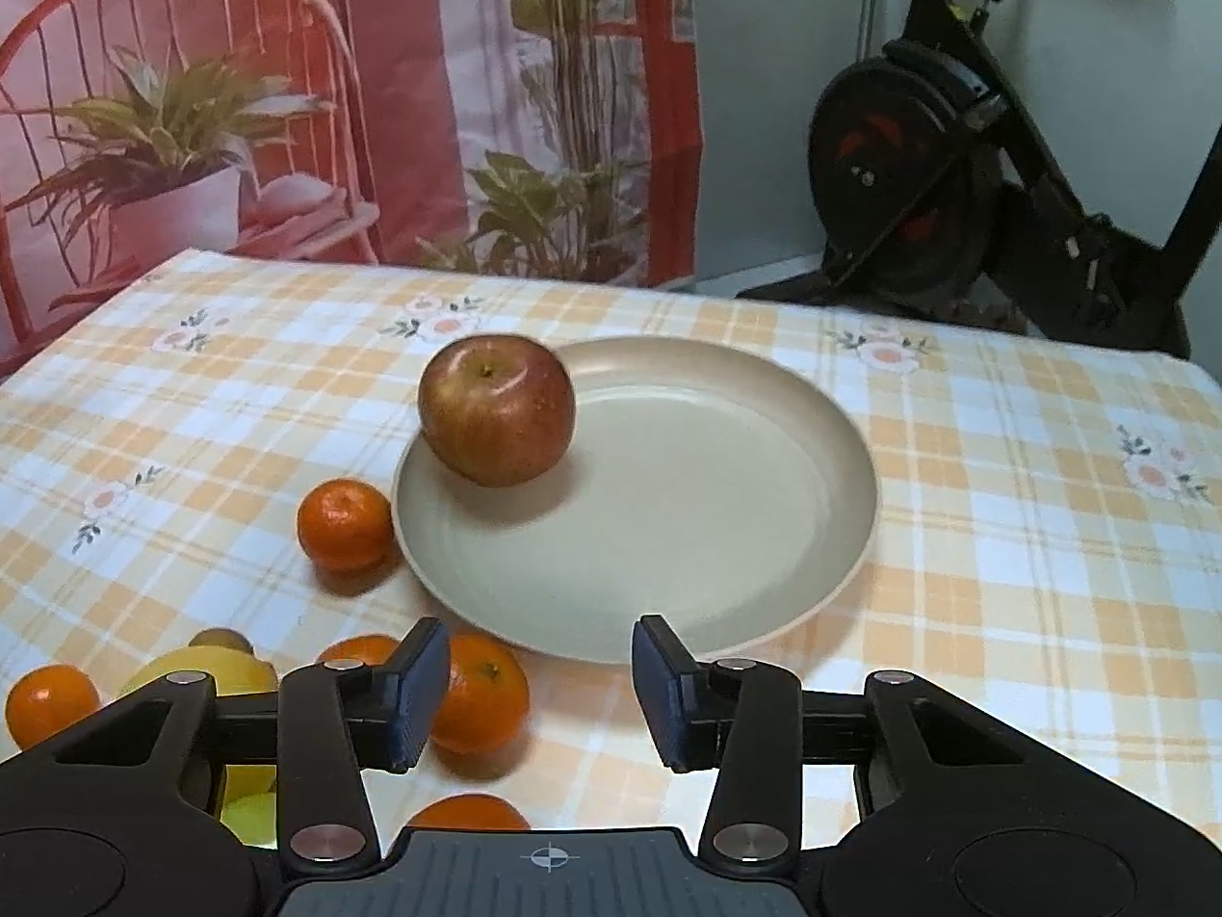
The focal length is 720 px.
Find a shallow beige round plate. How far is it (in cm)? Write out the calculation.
Location: (710, 496)
Endpoints: (394, 519), (876, 479)
Span in pixels = sqrt((876 - 394)**2 + (519 - 479)**2) = 484 px
True span ~ 19.3 cm
Distance from the camera = focal length * true span / span in pixels = 720 * 19.3 / 484 = 28.7 cm
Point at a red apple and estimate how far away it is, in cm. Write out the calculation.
Location: (496, 396)
Endpoints: (419, 410), (574, 410)
Span in pixels = 574 - 419 = 155 px
True span ~ 6.3 cm
Distance from the camera = focal length * true span / span in pixels = 720 * 6.3 / 155 = 29.3 cm
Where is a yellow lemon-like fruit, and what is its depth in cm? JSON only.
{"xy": [239, 674], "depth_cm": 19.7}
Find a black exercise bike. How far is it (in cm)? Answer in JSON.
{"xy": [935, 178], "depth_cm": 102.7}
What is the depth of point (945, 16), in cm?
87.4
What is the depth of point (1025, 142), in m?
0.855
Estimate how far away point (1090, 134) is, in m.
0.920
